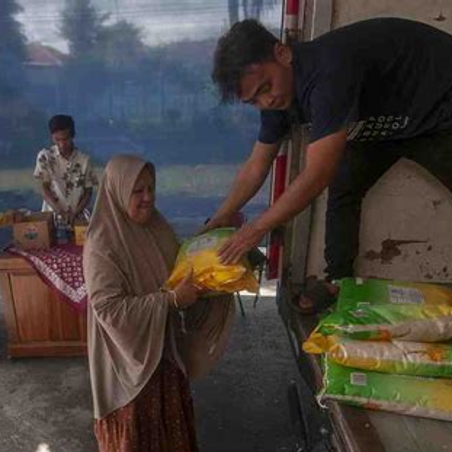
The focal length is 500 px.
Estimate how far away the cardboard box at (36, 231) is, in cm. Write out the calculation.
Edges: (12, 231), (54, 231)
Physical size: about 29.3 cm
Apparent size = 54 - 12 = 42 px
Depth = focal length * physical size / apparent size = 500 * 29.3 / 42 = 348.8 cm
